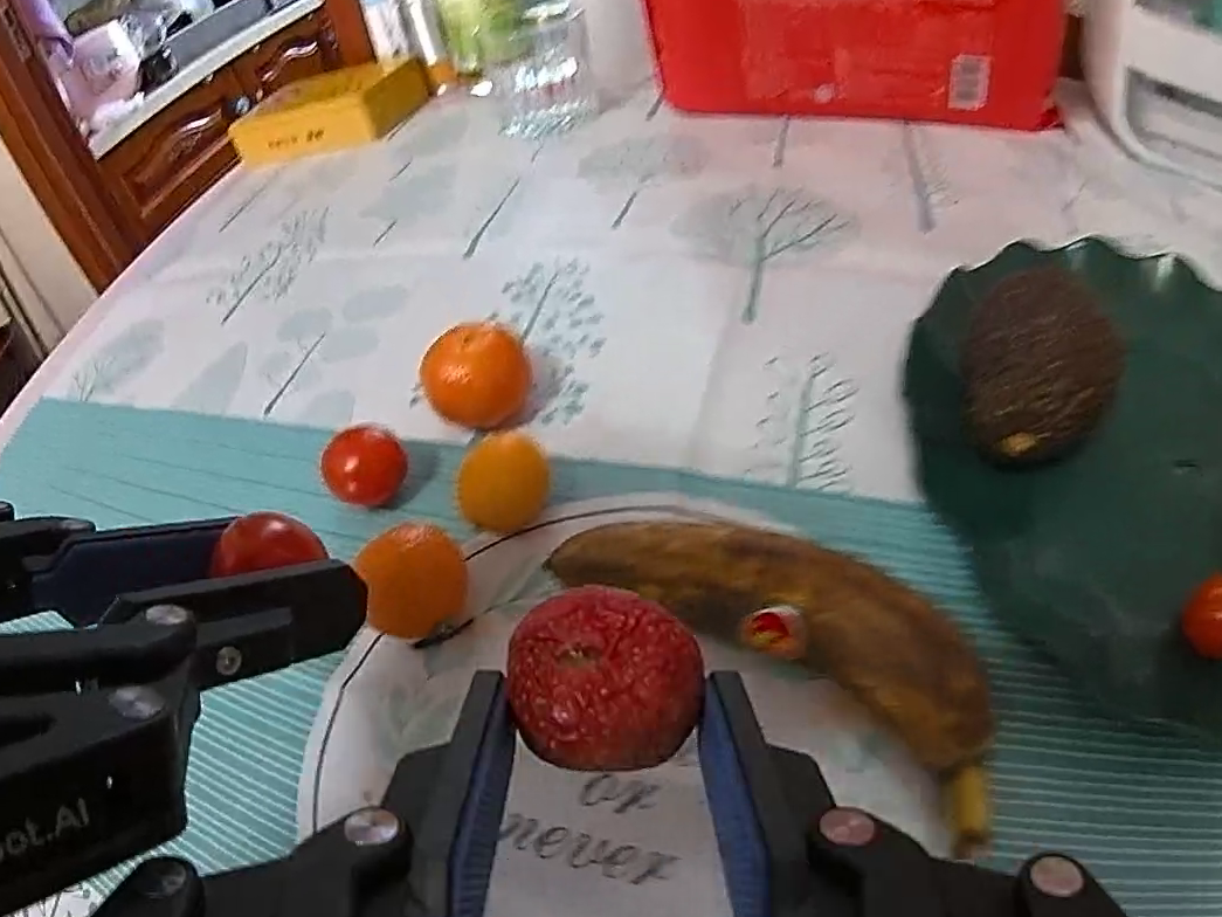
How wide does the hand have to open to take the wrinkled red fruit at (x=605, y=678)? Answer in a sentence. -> Side to side, the width of the wrinkled red fruit at (x=605, y=678) is about 0.032m.
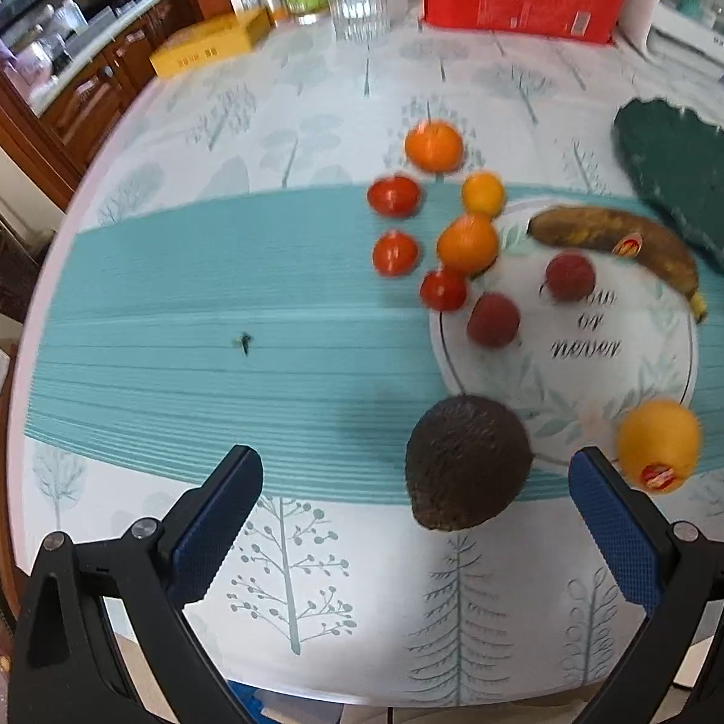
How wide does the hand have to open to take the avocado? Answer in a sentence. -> Side to side, the width of the avocado is about 0.060m.
